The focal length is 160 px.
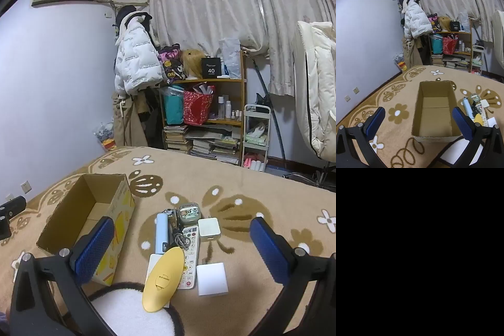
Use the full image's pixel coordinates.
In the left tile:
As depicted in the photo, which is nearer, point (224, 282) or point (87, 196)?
point (224, 282)

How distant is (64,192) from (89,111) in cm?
108.9

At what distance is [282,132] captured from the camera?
109.2cm

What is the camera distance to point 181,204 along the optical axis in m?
0.431

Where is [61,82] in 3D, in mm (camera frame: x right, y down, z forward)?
(-974, -757, 1044)

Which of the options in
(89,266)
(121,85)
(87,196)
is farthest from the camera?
(121,85)

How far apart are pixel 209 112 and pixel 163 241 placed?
1.101 meters

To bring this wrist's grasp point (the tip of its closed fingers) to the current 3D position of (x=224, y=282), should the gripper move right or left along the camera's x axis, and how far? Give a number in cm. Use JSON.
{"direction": "right", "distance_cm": 8.1}

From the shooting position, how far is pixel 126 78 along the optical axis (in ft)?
3.223

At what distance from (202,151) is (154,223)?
1.046 m

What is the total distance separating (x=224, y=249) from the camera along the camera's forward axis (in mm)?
292

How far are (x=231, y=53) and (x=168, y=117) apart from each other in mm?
733

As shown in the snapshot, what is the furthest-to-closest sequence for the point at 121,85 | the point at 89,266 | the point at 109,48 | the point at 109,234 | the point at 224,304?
the point at 109,48 → the point at 121,85 → the point at 224,304 → the point at 109,234 → the point at 89,266

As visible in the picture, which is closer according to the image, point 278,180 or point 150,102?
point 278,180

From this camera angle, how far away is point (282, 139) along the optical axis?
111.5 centimetres

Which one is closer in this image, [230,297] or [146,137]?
[230,297]

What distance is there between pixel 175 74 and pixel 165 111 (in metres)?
0.341

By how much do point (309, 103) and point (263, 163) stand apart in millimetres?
686

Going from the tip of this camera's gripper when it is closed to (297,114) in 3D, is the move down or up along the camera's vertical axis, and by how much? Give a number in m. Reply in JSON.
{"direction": "up", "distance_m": 0.383}

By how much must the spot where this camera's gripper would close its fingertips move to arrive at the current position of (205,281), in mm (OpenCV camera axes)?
(49, 158, 93)

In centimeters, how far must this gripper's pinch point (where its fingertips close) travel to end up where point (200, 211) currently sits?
26.4

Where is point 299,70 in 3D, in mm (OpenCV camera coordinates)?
(793, -618, 593)

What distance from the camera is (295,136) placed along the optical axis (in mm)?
1030

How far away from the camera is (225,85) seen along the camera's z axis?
111.7 centimetres

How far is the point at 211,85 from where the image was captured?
39.70 inches

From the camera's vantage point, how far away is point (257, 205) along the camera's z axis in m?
0.373

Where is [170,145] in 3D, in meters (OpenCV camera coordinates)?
(0.024, -0.201, 1.444)
